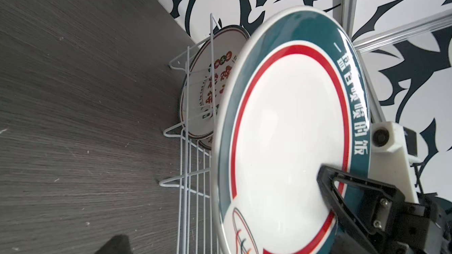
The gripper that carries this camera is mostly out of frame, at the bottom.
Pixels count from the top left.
> What left-right shift would put the TCP in line with the printed plate near (206, 90) in cm? Roughly is fine.
Around 4 centimeters left.
> Along the line the hand is pointing, how far ahead of the fingertips does the printed plate near (206, 90) lie in cm? Roughly is fine.
35 centimeters ahead.
